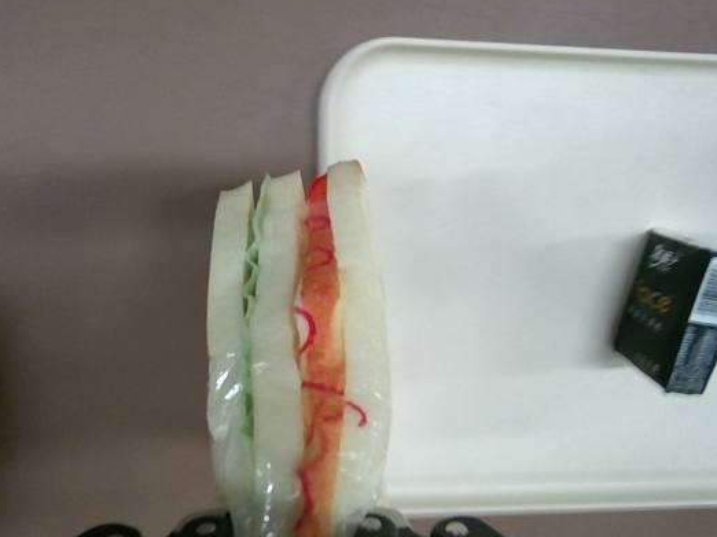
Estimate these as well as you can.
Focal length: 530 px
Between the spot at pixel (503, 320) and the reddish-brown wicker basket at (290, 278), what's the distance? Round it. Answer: can't see any reddish-brown wicker basket
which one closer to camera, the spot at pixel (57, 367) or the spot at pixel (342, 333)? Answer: the spot at pixel (342, 333)
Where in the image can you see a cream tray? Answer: (548, 149)
